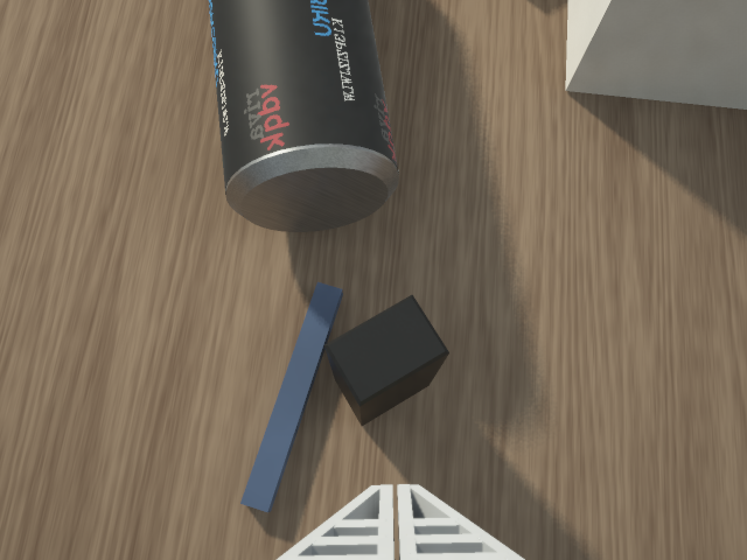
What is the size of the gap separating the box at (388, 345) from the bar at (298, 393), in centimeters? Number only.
0.6
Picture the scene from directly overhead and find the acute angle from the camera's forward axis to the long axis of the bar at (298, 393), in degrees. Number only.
15
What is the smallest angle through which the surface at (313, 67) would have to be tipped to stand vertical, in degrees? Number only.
80
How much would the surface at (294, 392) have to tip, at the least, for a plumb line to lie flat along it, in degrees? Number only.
90
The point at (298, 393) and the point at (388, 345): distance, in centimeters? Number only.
5.6
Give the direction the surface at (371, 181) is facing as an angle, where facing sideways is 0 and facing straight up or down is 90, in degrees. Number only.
1
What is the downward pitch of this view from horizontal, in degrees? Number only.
72
